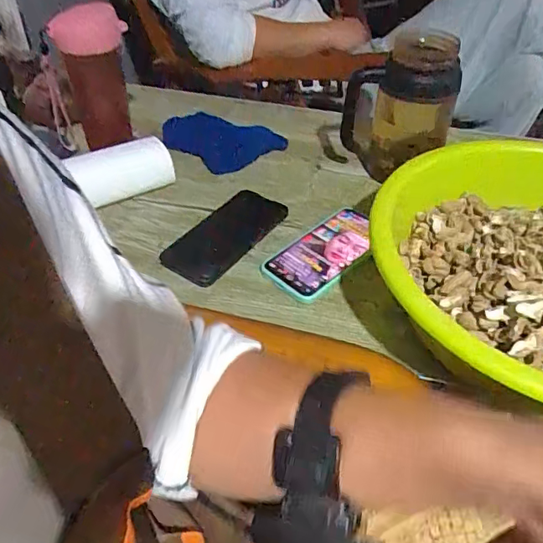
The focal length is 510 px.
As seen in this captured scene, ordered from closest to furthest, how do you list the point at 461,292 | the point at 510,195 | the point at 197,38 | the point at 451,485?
the point at 451,485, the point at 461,292, the point at 510,195, the point at 197,38

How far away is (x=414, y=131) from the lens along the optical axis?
2.528ft

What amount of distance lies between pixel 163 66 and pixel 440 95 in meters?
0.578

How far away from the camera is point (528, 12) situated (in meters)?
0.848

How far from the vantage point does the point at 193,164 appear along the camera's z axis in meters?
0.726

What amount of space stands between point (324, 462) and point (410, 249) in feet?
0.989

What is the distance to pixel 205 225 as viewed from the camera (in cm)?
63.6

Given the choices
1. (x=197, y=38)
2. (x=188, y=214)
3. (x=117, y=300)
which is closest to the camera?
(x=117, y=300)

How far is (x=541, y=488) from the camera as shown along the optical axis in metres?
0.213

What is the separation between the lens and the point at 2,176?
203mm

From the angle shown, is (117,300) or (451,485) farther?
(117,300)

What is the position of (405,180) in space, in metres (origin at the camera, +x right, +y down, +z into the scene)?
(0.147, -0.100, 0.557)

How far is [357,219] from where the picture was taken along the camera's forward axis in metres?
0.621

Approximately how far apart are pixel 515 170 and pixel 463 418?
0.416 m

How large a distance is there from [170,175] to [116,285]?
17.48 inches

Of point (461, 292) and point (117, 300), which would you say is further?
point (461, 292)

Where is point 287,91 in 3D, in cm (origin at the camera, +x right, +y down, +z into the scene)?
(2.7, -31.9, 89.0)

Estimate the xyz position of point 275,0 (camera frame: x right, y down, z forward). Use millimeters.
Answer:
(7, -550, 1007)

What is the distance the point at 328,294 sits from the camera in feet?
1.802

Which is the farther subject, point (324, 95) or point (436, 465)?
point (324, 95)

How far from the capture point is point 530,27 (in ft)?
2.910

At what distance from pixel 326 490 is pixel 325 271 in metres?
0.311

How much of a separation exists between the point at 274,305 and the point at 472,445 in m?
0.325
